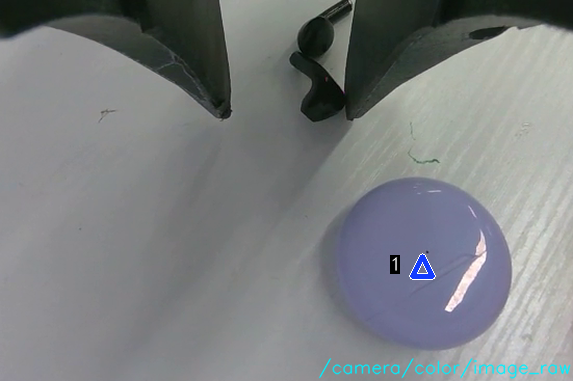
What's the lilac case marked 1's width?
4.8 cm.
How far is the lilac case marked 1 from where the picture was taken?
11.1 cm.
